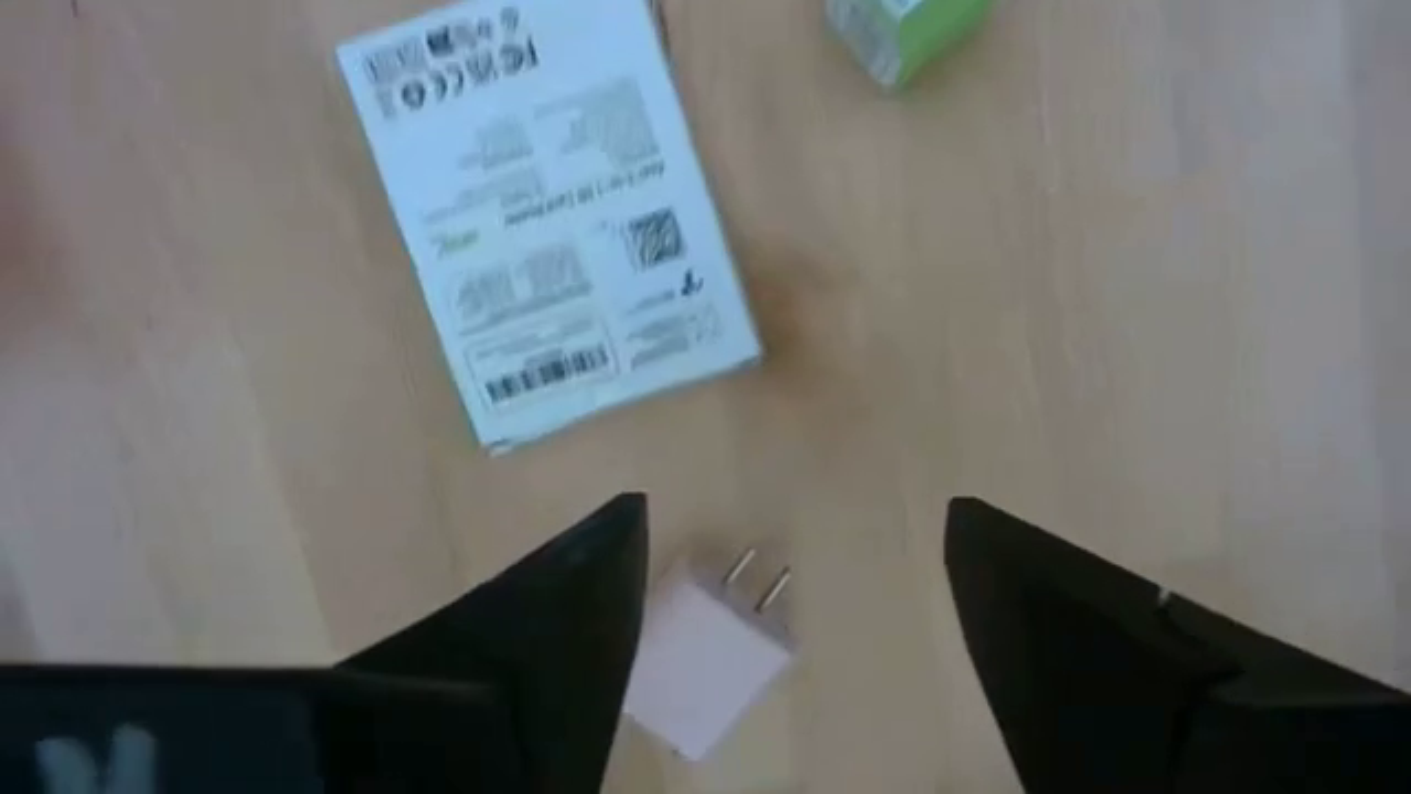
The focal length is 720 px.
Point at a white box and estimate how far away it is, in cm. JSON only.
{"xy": [516, 102], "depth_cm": 18.9}
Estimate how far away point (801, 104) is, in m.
0.20
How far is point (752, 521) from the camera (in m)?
0.21
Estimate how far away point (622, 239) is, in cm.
19.2
